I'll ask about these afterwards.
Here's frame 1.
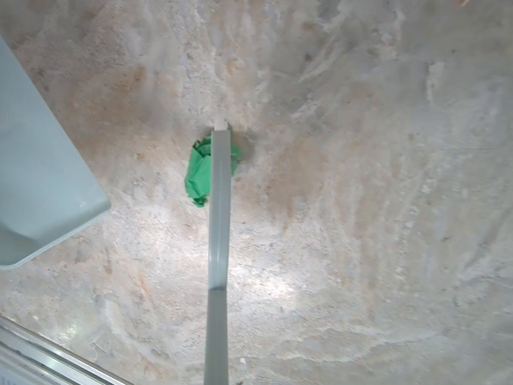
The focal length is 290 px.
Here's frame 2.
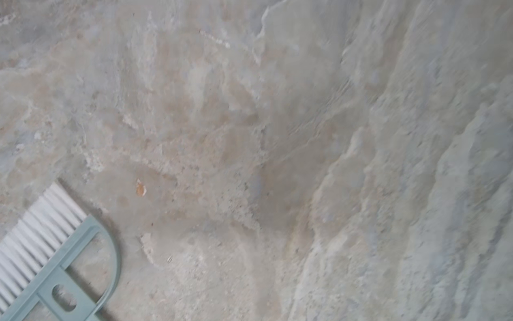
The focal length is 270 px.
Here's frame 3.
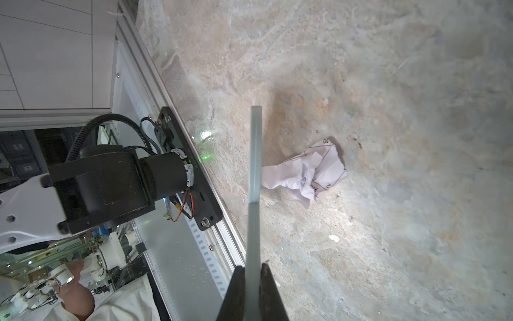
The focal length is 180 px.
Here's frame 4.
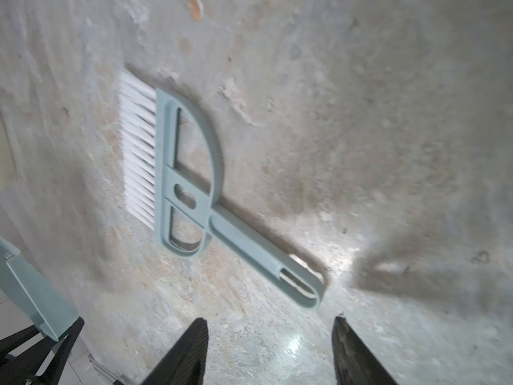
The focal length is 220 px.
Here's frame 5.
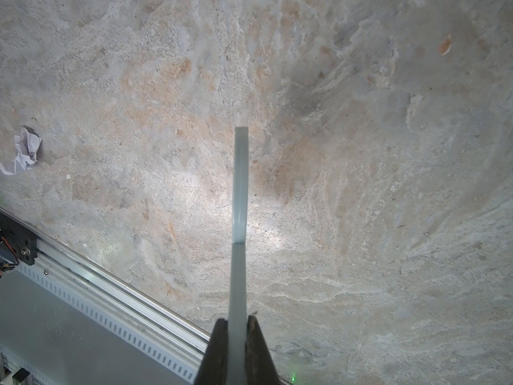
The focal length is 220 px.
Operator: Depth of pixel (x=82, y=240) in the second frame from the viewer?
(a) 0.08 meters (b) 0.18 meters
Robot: (b) 0.18 meters
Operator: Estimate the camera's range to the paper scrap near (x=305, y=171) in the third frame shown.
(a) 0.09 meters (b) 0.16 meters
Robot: (b) 0.16 meters
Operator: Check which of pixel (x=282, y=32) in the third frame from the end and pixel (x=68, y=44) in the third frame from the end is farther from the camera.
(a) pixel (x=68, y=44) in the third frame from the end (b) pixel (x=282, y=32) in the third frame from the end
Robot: (a) pixel (x=68, y=44) in the third frame from the end
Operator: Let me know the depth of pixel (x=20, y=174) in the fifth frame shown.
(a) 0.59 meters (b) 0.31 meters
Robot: (b) 0.31 meters
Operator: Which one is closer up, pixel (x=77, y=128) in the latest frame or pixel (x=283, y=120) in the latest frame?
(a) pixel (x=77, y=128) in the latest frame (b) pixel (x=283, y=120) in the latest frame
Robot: (b) pixel (x=283, y=120) in the latest frame
